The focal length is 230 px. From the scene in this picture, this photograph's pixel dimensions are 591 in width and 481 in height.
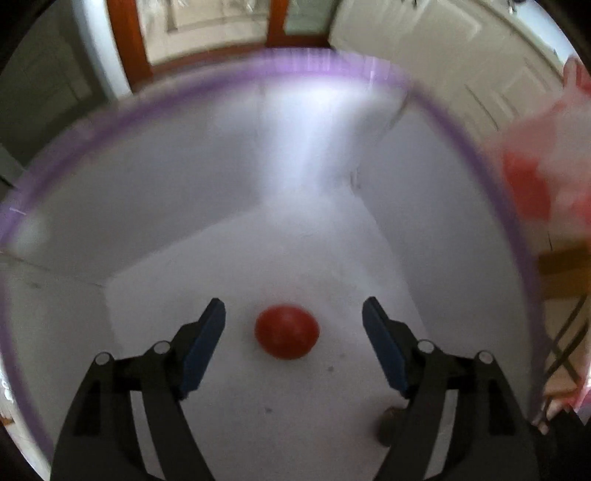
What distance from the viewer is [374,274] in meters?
0.181

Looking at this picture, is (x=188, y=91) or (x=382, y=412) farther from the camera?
(x=382, y=412)

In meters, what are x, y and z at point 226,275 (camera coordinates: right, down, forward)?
(-0.049, 0.022, 0.159)

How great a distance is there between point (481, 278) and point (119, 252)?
10.00 inches

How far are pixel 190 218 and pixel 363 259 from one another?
137 mm

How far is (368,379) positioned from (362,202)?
15.3 centimetres

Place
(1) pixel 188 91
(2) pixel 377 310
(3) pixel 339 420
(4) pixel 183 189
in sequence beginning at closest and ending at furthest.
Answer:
(1) pixel 188 91, (2) pixel 377 310, (4) pixel 183 189, (3) pixel 339 420

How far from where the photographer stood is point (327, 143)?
0.145 m

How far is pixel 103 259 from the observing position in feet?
0.398

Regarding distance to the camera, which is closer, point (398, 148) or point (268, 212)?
point (398, 148)

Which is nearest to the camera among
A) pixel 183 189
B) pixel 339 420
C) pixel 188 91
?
pixel 188 91

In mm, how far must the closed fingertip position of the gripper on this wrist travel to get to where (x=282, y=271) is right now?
41

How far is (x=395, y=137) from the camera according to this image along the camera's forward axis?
133 millimetres

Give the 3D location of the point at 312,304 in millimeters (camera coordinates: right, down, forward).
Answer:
(14, 44, 165)

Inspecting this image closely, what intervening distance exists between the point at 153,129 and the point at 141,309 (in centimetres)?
13.1

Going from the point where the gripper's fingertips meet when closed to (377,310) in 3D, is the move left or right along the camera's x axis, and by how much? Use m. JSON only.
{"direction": "right", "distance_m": 0.038}

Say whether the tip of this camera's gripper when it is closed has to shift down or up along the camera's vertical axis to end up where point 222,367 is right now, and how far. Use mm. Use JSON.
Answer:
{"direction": "down", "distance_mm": 55}

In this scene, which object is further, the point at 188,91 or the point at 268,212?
the point at 268,212

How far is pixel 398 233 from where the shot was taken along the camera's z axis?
17.4 centimetres

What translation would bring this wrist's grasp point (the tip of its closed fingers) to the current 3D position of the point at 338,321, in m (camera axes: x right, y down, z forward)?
(0.034, 0.024, 0.035)

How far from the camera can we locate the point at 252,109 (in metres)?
0.094

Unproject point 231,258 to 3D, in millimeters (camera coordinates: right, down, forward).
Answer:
(-46, 10, 163)

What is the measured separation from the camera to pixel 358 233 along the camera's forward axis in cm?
18.6

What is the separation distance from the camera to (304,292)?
16.6 centimetres

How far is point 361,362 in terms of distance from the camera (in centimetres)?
16.1

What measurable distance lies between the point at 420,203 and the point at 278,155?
0.103 metres

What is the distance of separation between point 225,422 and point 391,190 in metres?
0.222
